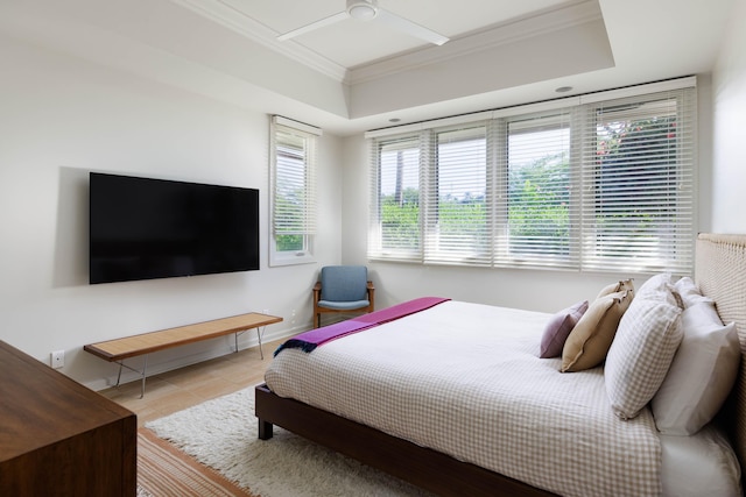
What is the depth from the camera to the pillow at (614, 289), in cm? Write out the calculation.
Opposite edges: (598, 292), (634, 288)
Physical size across the view ≈ 19.8 cm
Size in pixels = √((634 − 598)² + (292 − 288)²) = 36 px
Focal length ≈ 410 px
Depth = focal length × physical size / size in pixels = 410 × 19.8 / 36 = 225.5 cm
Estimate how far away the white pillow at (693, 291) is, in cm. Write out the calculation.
Opposite edges: (684, 277), (715, 306)
Physical size across the view ≈ 22.7 cm
Size in pixels = √((715 − 684)² + (306 − 277)²) = 42 px
Depth = focal length × physical size / size in pixels = 410 × 22.7 / 42 = 221.6 cm
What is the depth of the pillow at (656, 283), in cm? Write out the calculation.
Opposite edges: (635, 292), (672, 282)
Physical size across the view ≈ 19.4 cm
Size in pixels = √((672 − 635)² + (292 − 282)²) = 38 px
Depth = focal length × physical size / size in pixels = 410 × 19.4 / 38 = 209.3 cm
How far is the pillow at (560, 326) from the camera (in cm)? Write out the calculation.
Opposite edges: (576, 303), (545, 358)
Physical size across the view ≈ 31.6 cm
Size in pixels = √((576 − 545)² + (358 − 303)²) = 63 px
Depth = focal length × physical size / size in pixels = 410 × 31.6 / 63 = 205.7 cm
